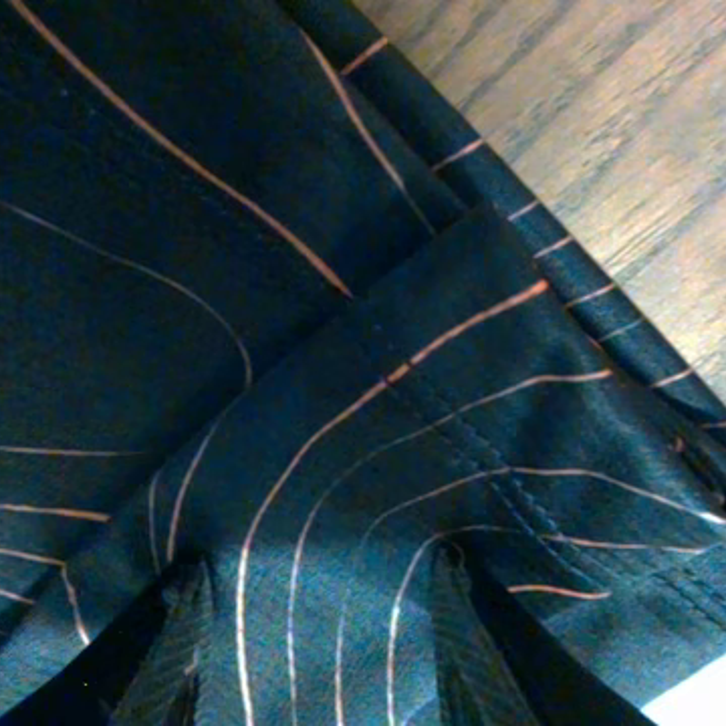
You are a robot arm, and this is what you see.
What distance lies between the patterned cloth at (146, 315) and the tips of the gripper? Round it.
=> roughly 5 cm
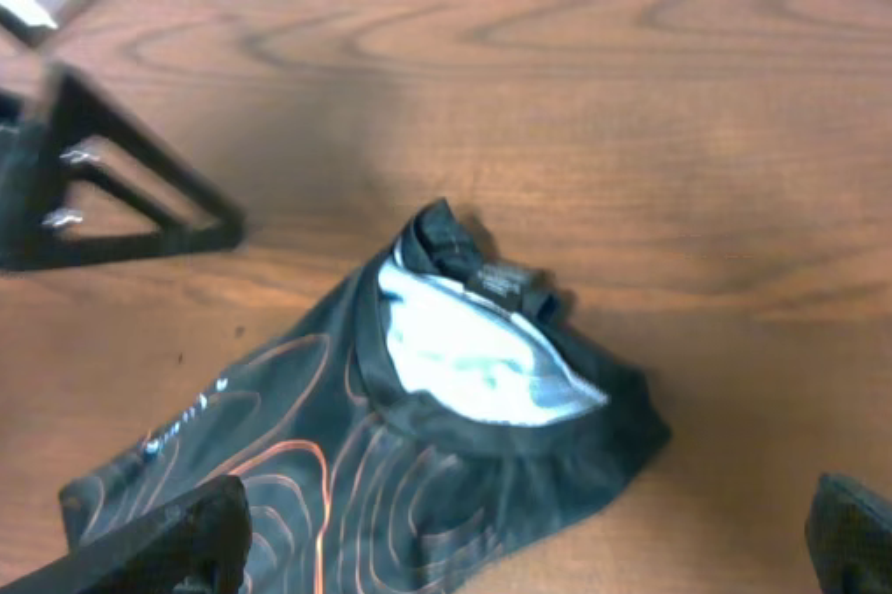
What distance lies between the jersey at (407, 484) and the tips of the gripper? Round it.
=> roughly 19 cm
